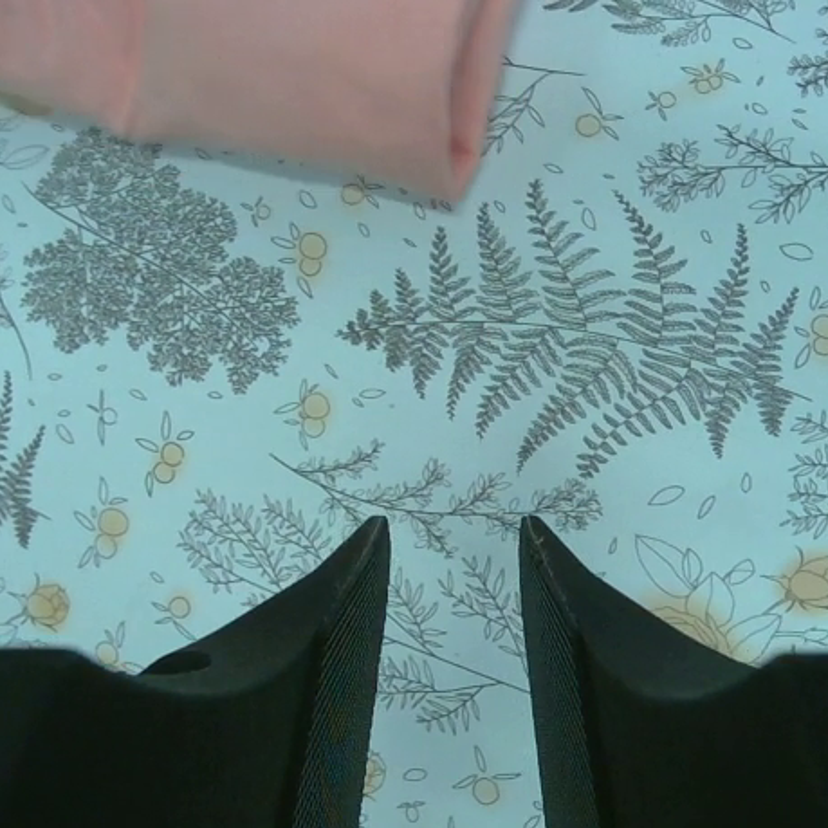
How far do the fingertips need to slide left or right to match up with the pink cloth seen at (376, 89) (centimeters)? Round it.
left: 3 centimeters
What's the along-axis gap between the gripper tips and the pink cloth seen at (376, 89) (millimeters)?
approx. 162 millimeters
